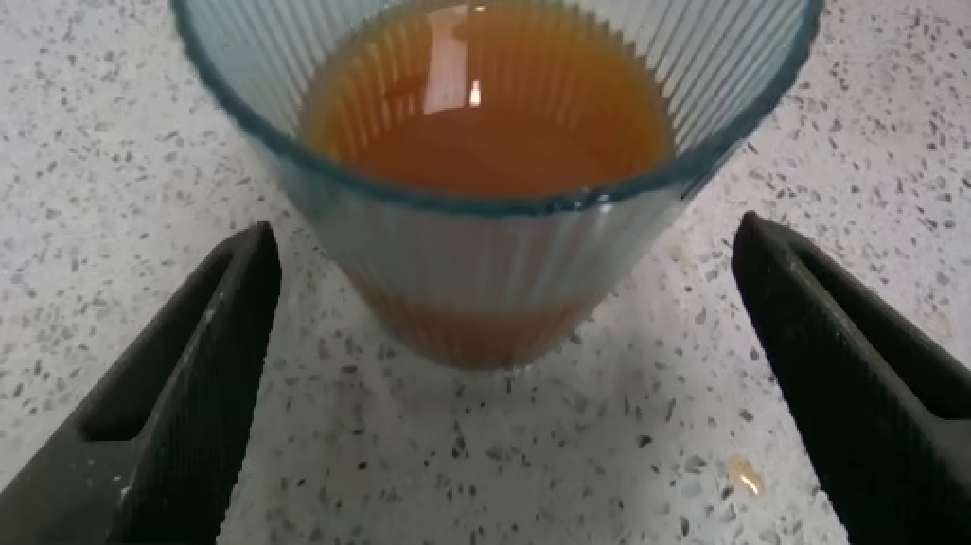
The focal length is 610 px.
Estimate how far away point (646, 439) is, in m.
0.157
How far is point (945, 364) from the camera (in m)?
0.082
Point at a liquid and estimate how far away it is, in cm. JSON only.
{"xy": [483, 99], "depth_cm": 13.4}
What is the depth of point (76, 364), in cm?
16.7
